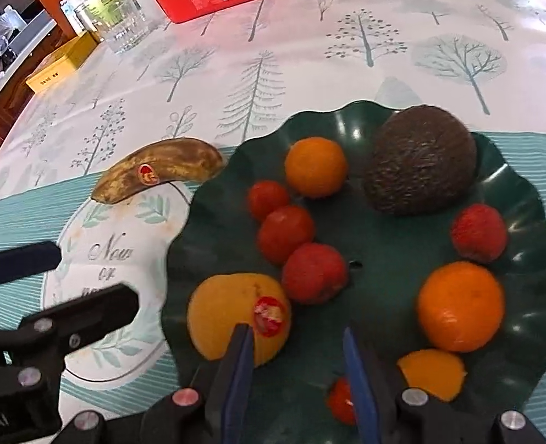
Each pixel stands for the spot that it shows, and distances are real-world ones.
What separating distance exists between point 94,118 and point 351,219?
1.317 ft

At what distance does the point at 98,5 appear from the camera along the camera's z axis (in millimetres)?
527

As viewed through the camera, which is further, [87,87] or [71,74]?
[71,74]

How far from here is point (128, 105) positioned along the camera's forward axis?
397mm

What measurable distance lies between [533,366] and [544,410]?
42mm

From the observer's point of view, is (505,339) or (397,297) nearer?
(505,339)

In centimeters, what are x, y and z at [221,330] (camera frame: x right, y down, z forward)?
(-2.5, 5.2, 15.6)

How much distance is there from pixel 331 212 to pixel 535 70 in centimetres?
26.3

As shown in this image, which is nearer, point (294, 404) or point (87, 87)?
point (294, 404)

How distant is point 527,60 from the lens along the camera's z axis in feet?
0.788

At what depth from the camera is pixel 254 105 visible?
12.11 inches

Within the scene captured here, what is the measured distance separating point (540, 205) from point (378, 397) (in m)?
0.162

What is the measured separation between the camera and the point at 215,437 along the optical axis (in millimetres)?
66

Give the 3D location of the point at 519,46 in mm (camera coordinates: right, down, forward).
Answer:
(258, -197, 251)

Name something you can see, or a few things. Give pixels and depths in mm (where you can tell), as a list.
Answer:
- dark green wavy plate [524,208]: 158 mm
- yellow stickered fruit [237,316]
- avocado [420,166]: 161 mm
- brown-spotted banana [159,174]: 273 mm
- yellow box [62,62]: 565 mm

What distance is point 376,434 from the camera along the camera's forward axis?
6.5 cm

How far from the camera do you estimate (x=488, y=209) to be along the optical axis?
0.514ft

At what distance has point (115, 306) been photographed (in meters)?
0.121
